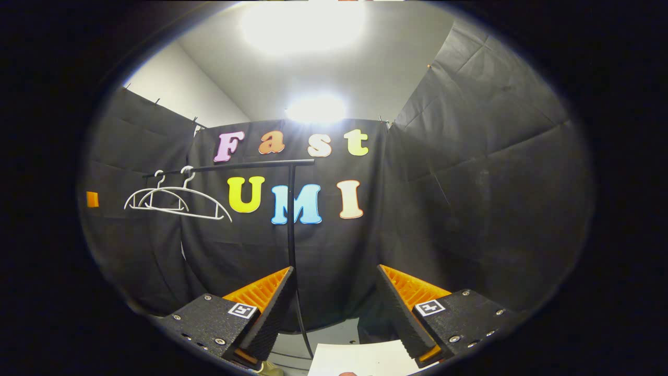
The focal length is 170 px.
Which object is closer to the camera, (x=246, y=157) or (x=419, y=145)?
(x=419, y=145)

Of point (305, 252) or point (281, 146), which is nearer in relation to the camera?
point (305, 252)

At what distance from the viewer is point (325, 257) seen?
3.391ft

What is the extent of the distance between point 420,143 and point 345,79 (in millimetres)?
2231

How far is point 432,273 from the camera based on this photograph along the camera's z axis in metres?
0.561

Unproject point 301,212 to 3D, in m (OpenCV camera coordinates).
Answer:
(-0.222, 0.159, 1.112)

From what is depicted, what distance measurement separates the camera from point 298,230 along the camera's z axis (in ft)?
3.524

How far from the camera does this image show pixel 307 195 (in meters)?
1.152

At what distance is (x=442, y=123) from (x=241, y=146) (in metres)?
1.437

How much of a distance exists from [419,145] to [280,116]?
3334 mm

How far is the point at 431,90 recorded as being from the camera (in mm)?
531

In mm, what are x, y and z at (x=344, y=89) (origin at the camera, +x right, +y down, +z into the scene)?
(163, -2007, 2363)

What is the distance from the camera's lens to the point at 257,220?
3.557 ft

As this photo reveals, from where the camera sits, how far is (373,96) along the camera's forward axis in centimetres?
256.1

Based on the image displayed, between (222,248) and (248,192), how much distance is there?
530 millimetres

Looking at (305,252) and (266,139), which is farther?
(266,139)

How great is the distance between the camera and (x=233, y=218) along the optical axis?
3.501 ft

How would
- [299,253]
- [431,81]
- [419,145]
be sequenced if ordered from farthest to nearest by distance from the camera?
[299,253] → [419,145] → [431,81]

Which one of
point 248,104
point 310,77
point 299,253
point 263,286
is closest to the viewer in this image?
point 263,286

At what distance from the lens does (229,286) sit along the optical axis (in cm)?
85.4

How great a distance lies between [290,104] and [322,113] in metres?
0.735

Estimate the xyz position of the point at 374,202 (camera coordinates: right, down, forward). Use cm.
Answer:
(28.3, 8.5, 115.0)

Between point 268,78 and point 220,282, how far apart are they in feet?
9.708
